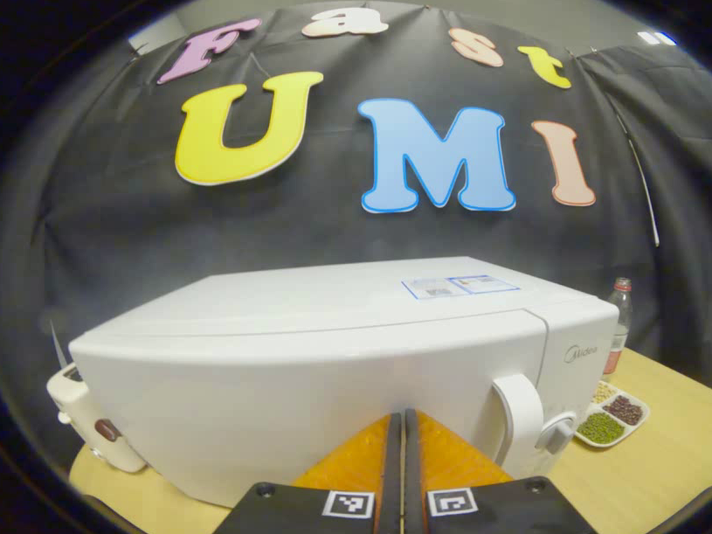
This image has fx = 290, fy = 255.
I need to know if the surface at x=474, y=344 is closer than 2.5 inches to the camera. Yes or no? Answer: No.
Estimate the distance between the camera and the surface at x=180, y=287. Use inches. No need to be exact. Answer: 20
Which one is deeper in the image, the surface at x=485, y=350 or the surface at x=556, y=470? Answer: surface at x=556, y=470
Say the depth of the surface at x=258, y=413. Use inches. No need to be exact. Answer: 5
What depth does the camera see the surface at x=440, y=120 at, in inches? No need to be exact. Answer: 22
Estimate depth: the surface at x=349, y=239. Use inches. No need to be exact. Answer: 22
